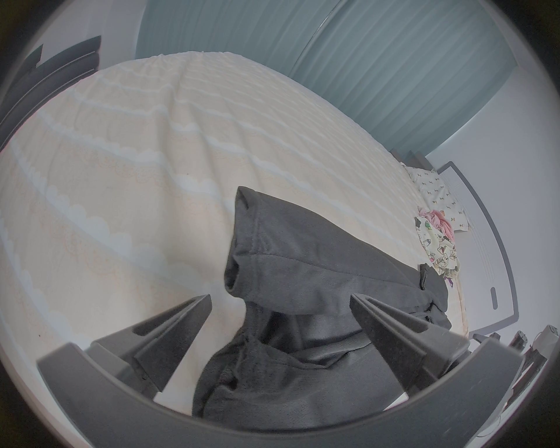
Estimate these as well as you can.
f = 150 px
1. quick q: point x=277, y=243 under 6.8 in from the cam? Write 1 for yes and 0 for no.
1
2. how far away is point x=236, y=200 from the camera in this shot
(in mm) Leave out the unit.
141
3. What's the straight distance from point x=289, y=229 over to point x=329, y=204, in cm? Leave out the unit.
10.7
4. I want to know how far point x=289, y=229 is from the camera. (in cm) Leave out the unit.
13.8
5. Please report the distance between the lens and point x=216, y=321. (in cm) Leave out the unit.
8.8
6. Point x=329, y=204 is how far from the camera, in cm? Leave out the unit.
21.6
